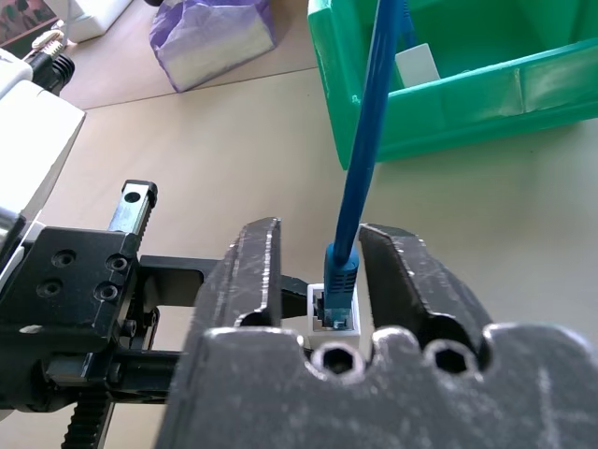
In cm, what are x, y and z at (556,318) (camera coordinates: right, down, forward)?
(9.2, 3.3, 12.8)

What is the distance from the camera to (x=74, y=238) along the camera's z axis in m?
0.113

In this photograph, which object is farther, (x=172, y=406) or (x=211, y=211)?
(x=211, y=211)

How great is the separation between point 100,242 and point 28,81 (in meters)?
0.048

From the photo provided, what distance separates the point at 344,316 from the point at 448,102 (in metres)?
0.103

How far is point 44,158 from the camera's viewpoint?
0.259 feet

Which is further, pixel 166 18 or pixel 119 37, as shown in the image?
pixel 119 37

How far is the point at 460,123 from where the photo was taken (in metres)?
0.160

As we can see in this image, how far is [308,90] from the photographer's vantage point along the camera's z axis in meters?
0.271

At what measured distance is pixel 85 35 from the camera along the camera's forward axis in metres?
0.524

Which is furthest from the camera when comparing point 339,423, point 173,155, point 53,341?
point 173,155

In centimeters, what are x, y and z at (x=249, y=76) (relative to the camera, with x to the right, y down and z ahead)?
(-3.8, -12.8, 31.5)

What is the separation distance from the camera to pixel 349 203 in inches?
2.89

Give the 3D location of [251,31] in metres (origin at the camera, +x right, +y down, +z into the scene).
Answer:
(-0.035, -0.159, 0.300)

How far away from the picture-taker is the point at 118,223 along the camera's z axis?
0.131 metres

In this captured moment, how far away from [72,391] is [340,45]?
6.15 inches

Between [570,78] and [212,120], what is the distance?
9.30 inches

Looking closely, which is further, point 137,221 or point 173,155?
point 173,155

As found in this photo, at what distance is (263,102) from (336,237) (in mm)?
226

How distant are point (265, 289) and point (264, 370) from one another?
0.76 inches

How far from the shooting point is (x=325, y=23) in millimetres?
150

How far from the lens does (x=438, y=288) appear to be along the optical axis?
6.8cm

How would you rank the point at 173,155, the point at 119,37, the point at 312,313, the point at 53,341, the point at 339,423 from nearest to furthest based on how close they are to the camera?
the point at 339,423 → the point at 53,341 → the point at 312,313 → the point at 173,155 → the point at 119,37
